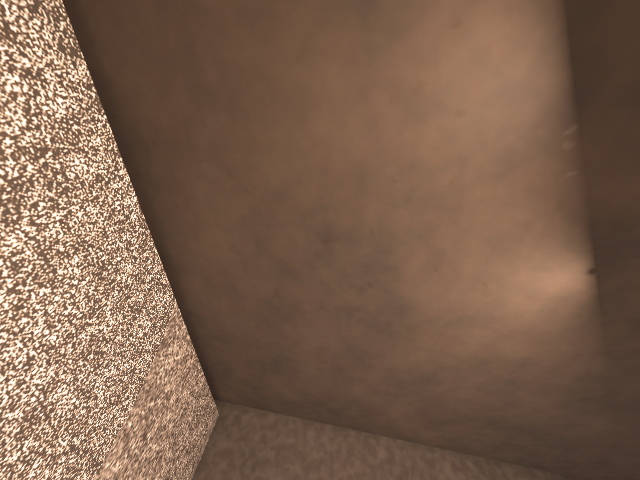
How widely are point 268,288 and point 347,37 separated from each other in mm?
798

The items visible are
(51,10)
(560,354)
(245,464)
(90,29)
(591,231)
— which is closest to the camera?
(51,10)

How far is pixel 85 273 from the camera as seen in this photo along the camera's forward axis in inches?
27.15

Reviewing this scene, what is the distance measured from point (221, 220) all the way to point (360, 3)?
2.162ft

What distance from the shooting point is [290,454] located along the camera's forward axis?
4.999 ft

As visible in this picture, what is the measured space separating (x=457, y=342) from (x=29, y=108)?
1.32 metres

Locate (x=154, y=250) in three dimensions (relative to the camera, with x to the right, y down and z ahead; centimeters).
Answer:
(-53.6, 3.4, 92.0)

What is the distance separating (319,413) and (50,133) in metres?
1.65

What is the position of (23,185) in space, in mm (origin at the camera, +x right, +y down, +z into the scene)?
(-561, -103, 537)

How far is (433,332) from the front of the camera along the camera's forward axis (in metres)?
1.03

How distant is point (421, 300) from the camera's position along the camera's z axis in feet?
3.13

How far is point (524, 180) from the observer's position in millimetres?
672

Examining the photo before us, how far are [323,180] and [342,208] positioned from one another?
0.10 m

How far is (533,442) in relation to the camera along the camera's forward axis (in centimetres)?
136.2

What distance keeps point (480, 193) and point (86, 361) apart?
1.08 meters

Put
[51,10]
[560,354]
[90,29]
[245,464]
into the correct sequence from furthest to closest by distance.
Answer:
[245,464], [560,354], [90,29], [51,10]

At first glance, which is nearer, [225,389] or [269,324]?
[269,324]

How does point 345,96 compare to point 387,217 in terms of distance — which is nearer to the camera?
point 345,96

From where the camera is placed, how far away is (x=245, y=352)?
1344mm

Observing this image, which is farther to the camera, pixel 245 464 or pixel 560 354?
pixel 245 464

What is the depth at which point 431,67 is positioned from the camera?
0.58 metres

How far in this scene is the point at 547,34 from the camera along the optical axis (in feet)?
1.70

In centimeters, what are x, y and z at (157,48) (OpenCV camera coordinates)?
(-36.9, -43.4, 64.4)
